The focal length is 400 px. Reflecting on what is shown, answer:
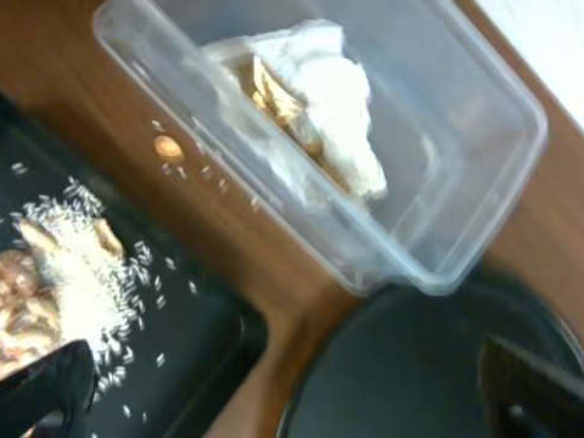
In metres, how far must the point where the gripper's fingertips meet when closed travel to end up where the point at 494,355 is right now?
0.048

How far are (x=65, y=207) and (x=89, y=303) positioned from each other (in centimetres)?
7.2

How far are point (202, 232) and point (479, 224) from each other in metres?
0.210

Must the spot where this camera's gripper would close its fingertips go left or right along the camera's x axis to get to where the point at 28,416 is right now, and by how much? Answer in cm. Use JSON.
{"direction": "left", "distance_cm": 4.7}

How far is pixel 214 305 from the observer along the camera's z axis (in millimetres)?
309

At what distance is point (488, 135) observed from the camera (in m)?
0.356

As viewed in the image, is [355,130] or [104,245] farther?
[355,130]

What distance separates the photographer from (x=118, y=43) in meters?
0.314

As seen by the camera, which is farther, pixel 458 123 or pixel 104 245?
pixel 458 123

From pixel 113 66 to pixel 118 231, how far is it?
135 mm

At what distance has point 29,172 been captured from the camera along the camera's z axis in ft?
0.926

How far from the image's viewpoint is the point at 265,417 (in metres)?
0.308

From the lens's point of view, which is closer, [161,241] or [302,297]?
[161,241]

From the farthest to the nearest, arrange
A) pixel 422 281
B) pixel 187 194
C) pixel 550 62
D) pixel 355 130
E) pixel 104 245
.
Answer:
pixel 550 62 > pixel 355 130 > pixel 187 194 > pixel 104 245 > pixel 422 281

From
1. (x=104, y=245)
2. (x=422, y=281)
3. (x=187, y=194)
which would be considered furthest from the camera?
(x=187, y=194)

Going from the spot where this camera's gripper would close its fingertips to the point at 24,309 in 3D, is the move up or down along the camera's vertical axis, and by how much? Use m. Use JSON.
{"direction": "down", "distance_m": 0.024}

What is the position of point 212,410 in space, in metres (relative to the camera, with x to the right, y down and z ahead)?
(-0.057, 0.138, 0.282)

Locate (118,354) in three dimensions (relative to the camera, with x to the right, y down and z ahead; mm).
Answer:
(-125, 97, 281)

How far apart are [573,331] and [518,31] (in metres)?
0.349

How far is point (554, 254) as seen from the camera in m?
0.441

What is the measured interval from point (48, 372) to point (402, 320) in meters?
0.324

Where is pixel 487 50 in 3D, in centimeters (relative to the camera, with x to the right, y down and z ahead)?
(15.6, -13.5, 31.5)

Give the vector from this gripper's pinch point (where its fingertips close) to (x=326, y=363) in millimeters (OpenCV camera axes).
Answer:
(30, 85, 230)

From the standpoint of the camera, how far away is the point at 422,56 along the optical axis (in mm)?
353

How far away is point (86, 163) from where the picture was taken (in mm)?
282

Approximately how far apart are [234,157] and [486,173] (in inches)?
8.39

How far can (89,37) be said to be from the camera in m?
0.313
